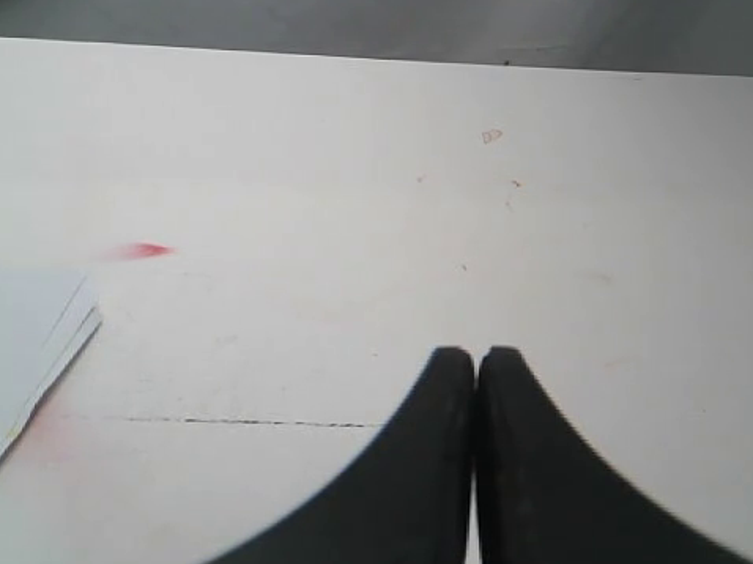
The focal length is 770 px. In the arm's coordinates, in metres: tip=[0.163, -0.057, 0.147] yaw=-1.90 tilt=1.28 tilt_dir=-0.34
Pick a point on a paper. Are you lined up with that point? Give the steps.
Paper: at (27, 320)
Where the gripper would land, going straight down: below the picture
Error right in the picture ~ -0.197 m
Error up in the picture ~ 0.197 m
Picture right, in the arm's axes = (cos(yaw), sin(yaw)) = (cos(-1.90), sin(-1.90)) = (-0.323, -0.946)
Picture up, in the arm's axes = (-sin(yaw), cos(yaw)) = (0.946, -0.323)
Move = error right * picture right + error up * picture up = -0.197 * (-0.323, -0.946) + 0.197 * (0.946, -0.323) = (0.250, 0.123) m
Goal = tip + move = (0.163, -0.057) + (0.250, 0.123) = (0.413, 0.066) m
Distance to move = sqrt(0.250**2 + 0.123**2) = 0.279 m
Lined up (within 0.02 m)? 0.279 >= 0.02, so no
